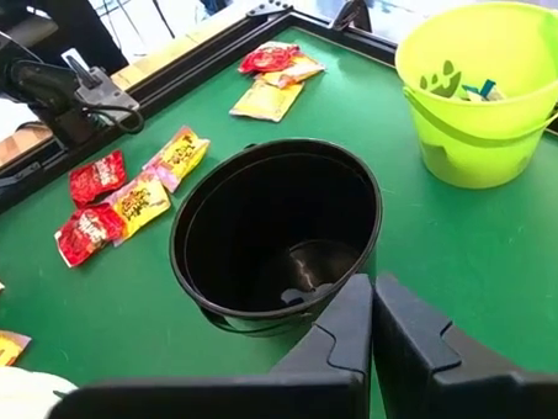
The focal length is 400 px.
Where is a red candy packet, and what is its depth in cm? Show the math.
Pixel: (97, 178)
Opposite edges: (71, 191), (123, 167)
Size in pixels = sqrt((123 - 71)^2 + (191 - 167)^2) = 57 px
True size: about 6.9 cm
Distance from the camera = focal length * true size / size in pixels = 400 * 6.9 / 57 = 48.4 cm
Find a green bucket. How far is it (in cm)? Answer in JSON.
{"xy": [505, 42], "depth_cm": 38.3}
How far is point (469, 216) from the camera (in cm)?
37.5
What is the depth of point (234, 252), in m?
0.335
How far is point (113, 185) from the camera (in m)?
0.490
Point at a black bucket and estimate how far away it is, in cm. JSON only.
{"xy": [277, 226], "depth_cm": 36.2}
